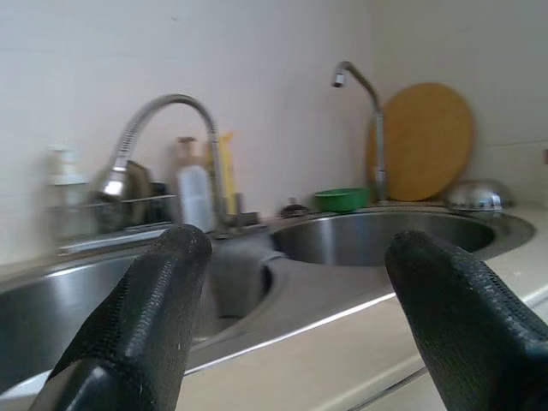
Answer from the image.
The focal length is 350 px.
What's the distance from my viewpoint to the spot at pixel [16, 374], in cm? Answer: 45.5
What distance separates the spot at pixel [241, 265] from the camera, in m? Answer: 0.547
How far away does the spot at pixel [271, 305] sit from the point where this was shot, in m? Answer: 0.357
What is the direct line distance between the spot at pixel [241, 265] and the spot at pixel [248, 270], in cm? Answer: 2.1
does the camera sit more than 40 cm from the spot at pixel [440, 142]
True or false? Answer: True.
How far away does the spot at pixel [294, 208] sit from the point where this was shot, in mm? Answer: 834
